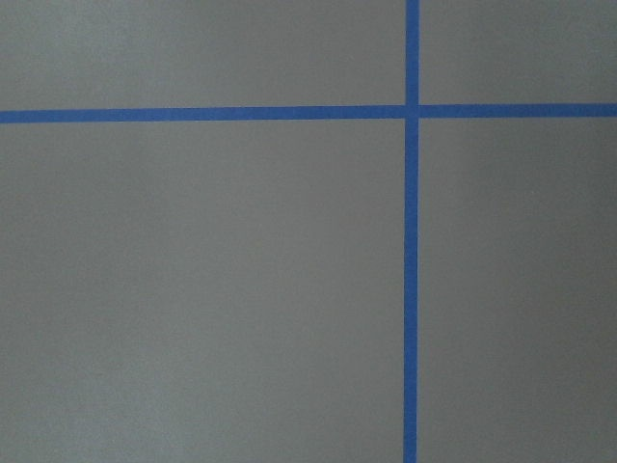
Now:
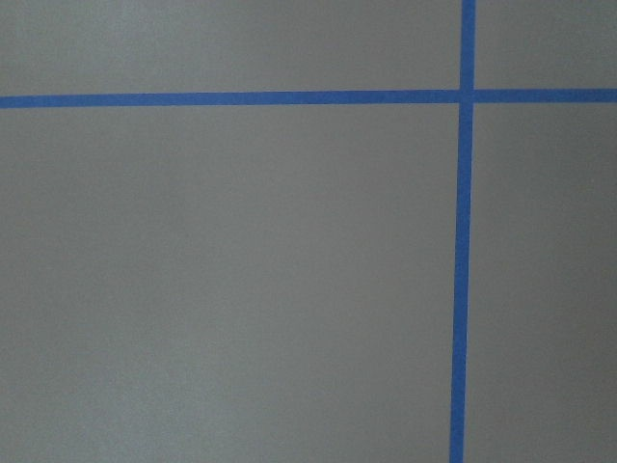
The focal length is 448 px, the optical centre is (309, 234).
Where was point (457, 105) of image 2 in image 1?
[403, 120]
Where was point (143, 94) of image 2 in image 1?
[94, 109]
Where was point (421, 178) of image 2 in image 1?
[371, 191]
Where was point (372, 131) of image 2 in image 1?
[323, 146]
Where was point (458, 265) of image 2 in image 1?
[407, 274]
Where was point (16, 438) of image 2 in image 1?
out of view
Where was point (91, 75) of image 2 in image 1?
[40, 90]
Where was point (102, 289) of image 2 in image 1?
[57, 306]
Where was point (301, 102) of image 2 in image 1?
[253, 117]
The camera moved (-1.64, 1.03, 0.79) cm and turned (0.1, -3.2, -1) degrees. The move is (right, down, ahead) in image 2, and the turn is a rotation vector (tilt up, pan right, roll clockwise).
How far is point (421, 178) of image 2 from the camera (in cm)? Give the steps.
Same point in image 1: (371, 191)
Lens distortion: small
Corrected for the turn = (371, 191) rotated by (-0.1, 3.2, 1) degrees = (397, 193)
Disparity in x = 397 - 421 = -24 px
Pixels from centre = 397 - 309 = 88 px
Depth = (focal length × move right - pixels from centre × move ahead) / disparity = (448 × (-1.64) - 88 × 0.79) / (-24) = (-734.72 - 69.52) / (-24) = -804.24 / (-24) = 33.5 cm
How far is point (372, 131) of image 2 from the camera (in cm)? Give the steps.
Same point in image 1: (323, 146)
Lens distortion: small
Corrected for the turn = (323, 146) rotated by (-0.1, 3.2, 1) degrees = (350, 147)
Disparity in x = 350 - 372 = -22 px
Pixels from centre = 350 - 309 = 41 px
Depth = (focal length × move right - pixels from centre × move ahead) / disparity = (448 × (-1.64) - 41 × 0.79) / (-22) = (-734.72 - 32.39) / (-22) = -767.11 / (-22) = 34.9 cm
